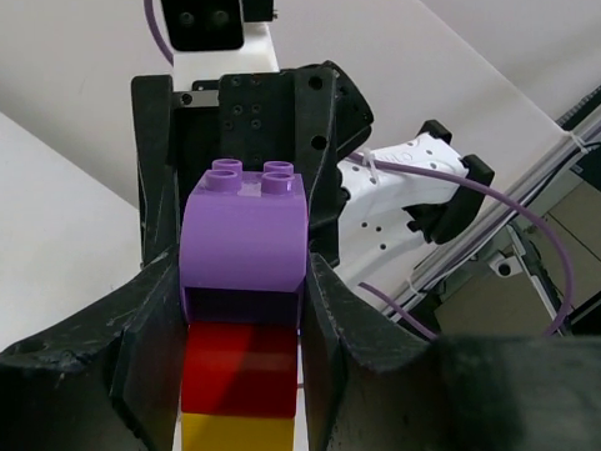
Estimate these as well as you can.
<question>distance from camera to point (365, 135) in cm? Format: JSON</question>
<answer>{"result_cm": 36.2}</answer>
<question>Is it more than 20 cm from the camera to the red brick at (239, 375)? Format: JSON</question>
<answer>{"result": false}</answer>
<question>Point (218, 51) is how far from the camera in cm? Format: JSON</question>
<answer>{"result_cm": 27.1}</answer>
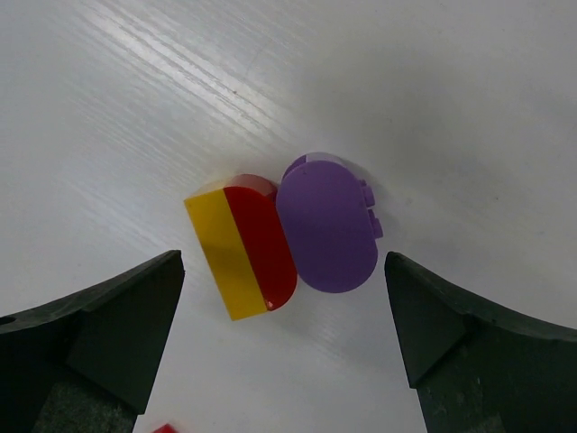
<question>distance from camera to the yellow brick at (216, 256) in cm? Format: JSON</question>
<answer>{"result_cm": 16.1}</answer>
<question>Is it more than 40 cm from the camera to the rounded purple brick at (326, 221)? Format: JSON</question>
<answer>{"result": false}</answer>
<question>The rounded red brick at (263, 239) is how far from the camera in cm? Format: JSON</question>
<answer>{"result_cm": 15.8}</answer>
